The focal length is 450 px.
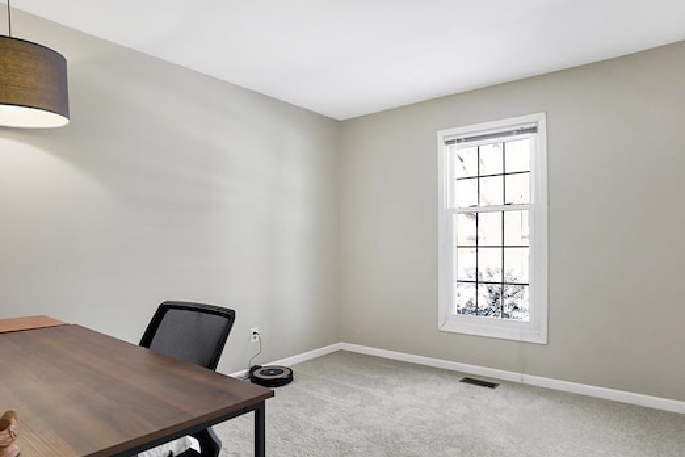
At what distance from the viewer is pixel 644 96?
3176mm

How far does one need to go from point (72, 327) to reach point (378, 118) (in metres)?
3.42

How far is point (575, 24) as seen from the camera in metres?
2.83

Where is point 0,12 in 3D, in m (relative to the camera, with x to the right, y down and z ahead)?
(-1.96, -1.23, 2.65)

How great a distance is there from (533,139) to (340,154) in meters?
2.07

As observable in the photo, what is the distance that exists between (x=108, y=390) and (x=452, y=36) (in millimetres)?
2828

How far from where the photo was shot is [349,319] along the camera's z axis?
4.89 m

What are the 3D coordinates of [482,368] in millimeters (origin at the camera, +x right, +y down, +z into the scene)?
(1238, 1239, 3882)

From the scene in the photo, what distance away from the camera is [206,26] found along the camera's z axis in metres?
2.92

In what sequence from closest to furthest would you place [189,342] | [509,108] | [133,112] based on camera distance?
[189,342]
[133,112]
[509,108]

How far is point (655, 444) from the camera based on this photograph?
2.50m

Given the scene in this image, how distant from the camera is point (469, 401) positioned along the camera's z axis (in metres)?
3.26

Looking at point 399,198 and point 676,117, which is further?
point 399,198

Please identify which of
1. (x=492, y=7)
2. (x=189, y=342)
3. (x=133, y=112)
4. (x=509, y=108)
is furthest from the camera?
(x=509, y=108)

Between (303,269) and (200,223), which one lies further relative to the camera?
(303,269)

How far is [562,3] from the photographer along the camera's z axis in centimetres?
259

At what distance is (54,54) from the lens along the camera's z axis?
237 cm

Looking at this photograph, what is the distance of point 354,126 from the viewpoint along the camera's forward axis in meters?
4.91

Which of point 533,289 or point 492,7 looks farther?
point 533,289

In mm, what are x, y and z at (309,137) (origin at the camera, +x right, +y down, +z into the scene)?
(-343, -933, 4645)

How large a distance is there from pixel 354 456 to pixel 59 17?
3135 millimetres

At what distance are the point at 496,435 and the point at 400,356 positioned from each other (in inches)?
70.7

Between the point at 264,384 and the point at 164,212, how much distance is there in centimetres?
156
